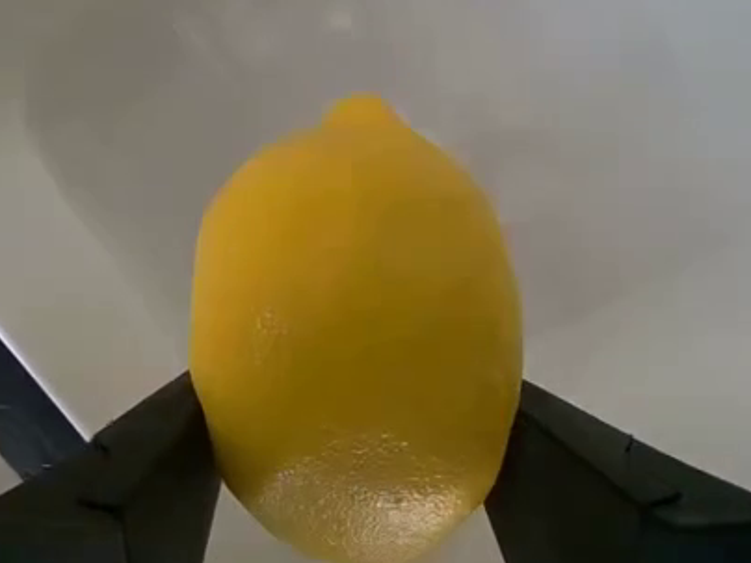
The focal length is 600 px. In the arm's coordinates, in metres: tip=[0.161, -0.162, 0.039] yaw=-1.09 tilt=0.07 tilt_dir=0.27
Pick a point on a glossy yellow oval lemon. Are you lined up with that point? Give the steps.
Glossy yellow oval lemon: pixel (357, 331)
Where the gripper would land: (351, 394)
Error right in the picture: about -0.002 m
Error up in the picture: about 0.022 m
Picture right, in the arm's axes = (cos(yaw), sin(yaw)) = (cos(-1.09), sin(-1.09)) = (0.462, -0.887)
Picture up, in the arm's axes = (-sin(yaw), cos(yaw)) = (0.887, 0.462)
Move = error right * picture right + error up * picture up = -0.002 * (0.462, -0.887) + 0.022 * (0.887, 0.462) = (0.019, 0.012) m
New position = tip + move = (0.161, -0.162) + (0.019, 0.012) = (0.180, -0.150) m
Length of the move = sqrt(0.019^2 + 0.012^2) = 0.022 m
Lined up (within 0.02 m)? 0.022 >= 0.02, so no
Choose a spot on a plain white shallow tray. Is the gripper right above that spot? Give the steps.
Plain white shallow tray: pixel (664, 155)
Where the gripper would land: (351, 394)
Error right in the picture: about 0.078 m
Error up in the picture: about 0.039 m
Picture right, in the arm's axes = (cos(yaw), sin(yaw)) = (cos(-1.09), sin(-1.09)) = (0.462, -0.887)
Picture up, in the arm's axes = (-sin(yaw), cos(yaw)) = (0.887, 0.462)
Move = error right * picture right + error up * picture up = 0.078 * (0.462, -0.887) + 0.039 * (0.887, 0.462) = (0.071, -0.051) m
New position = tip + move = (0.161, -0.162) + (0.071, -0.051) = (0.232, -0.213) m
Length of the move = sqrt(0.071^2 + (-0.051)^2) = 0.087 m
Lined up (within 0.02 m)? 0.087 >= 0.02, so no
